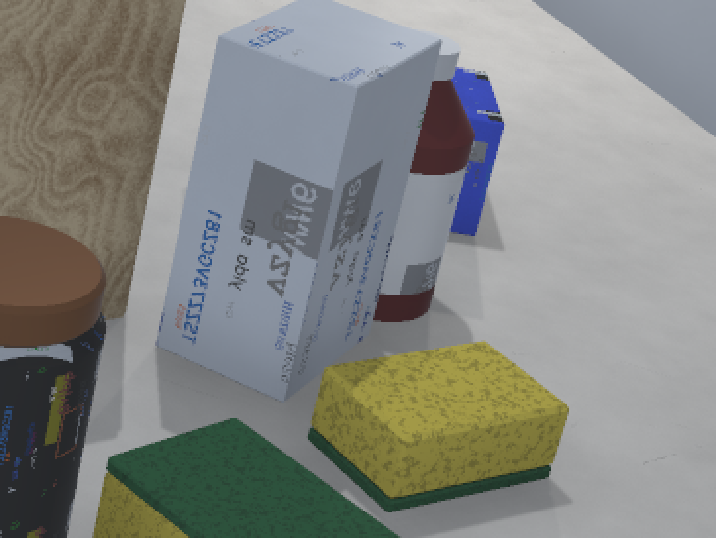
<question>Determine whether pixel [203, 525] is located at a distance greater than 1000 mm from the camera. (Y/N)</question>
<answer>N</answer>
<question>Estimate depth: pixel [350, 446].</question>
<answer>Its depth is about 859 mm.</answer>
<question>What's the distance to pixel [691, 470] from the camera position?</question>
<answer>935 mm from the camera.</answer>
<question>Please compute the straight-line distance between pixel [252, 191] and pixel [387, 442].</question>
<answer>They're about 124 mm apart.</answer>
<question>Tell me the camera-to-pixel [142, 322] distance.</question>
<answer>The camera is 943 mm from pixel [142, 322].</answer>
